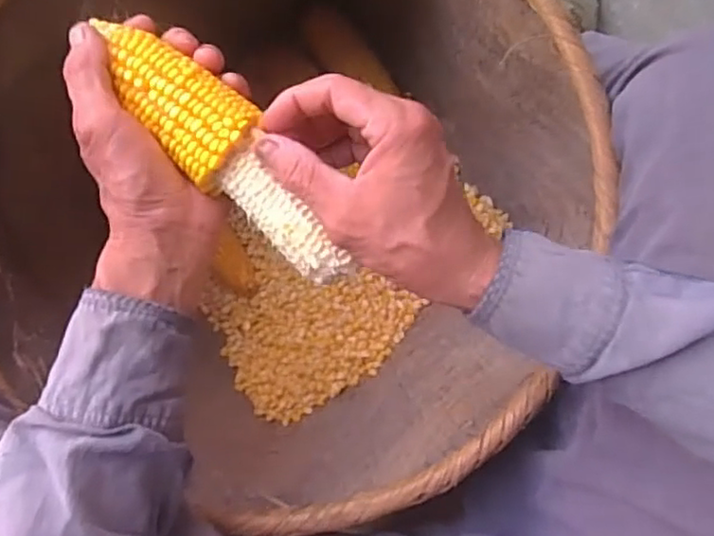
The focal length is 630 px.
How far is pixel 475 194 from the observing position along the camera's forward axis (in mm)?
783

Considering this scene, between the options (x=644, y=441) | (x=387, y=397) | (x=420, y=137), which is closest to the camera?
(x=420, y=137)

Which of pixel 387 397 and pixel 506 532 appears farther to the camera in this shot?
pixel 387 397

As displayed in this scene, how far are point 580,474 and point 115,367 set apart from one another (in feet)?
0.982

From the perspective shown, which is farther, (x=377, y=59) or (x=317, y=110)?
(x=377, y=59)

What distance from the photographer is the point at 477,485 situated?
0.514 metres

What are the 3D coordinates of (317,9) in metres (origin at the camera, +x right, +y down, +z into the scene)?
(-0.046, -0.306, 0.718)

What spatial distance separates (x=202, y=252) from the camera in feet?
1.176

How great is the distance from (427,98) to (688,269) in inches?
17.62

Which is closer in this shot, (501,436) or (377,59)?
(501,436)

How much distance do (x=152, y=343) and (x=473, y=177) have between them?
0.538 m

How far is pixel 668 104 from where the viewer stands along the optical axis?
1.178 feet

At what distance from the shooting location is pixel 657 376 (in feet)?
1.057

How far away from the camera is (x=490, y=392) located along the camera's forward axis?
0.512 m

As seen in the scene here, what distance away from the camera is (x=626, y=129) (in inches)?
15.16

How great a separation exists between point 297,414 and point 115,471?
45.6cm

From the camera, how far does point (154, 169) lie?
334 mm

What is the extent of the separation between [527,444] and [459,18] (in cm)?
37.4

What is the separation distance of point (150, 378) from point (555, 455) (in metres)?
0.272

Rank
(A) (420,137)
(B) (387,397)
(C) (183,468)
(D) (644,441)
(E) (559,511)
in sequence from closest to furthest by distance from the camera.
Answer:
(A) (420,137) → (C) (183,468) → (D) (644,441) → (E) (559,511) → (B) (387,397)

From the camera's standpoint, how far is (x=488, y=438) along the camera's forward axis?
42.3cm

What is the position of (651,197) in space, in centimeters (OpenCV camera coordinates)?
(17.3, -4.3, 37.0)

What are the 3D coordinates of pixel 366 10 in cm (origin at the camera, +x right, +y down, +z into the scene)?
(1.2, -30.1, 71.0)
